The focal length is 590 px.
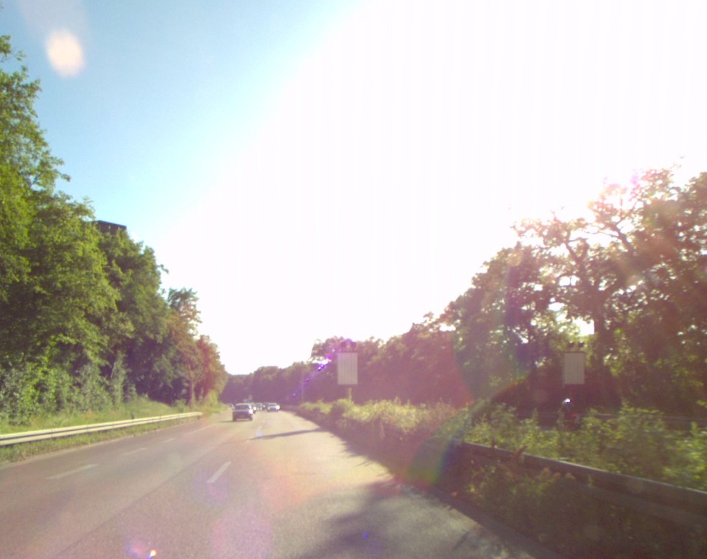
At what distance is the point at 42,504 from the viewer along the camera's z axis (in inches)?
356

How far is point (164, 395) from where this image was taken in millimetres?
60934

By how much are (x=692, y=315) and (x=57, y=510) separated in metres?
25.0

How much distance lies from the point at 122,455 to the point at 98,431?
7.23m

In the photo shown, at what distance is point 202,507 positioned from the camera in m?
8.71

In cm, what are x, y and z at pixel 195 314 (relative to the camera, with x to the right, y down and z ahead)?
(-1711, 369, 6173)

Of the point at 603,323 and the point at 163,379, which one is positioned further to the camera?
the point at 163,379

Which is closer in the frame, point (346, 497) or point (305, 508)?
point (305, 508)

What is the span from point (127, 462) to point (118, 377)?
92.2 feet

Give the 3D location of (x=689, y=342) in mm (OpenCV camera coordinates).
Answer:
(16508, 3449, 31695)

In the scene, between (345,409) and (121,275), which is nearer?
(345,409)

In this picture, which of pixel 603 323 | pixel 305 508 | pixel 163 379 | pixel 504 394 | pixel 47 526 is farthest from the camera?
pixel 163 379

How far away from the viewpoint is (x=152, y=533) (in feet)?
22.7

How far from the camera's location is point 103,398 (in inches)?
1462

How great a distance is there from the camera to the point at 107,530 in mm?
7050

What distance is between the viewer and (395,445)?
1652 centimetres

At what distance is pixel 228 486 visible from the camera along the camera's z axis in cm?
1103

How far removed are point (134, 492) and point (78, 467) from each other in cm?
570

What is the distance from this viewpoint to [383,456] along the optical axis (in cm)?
1574

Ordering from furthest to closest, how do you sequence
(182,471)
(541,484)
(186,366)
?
(186,366), (182,471), (541,484)

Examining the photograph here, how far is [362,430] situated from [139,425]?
16.3 m

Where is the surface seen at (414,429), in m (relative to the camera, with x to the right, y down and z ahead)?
(1.37, 3.56, 13.85)

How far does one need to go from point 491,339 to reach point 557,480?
47796mm
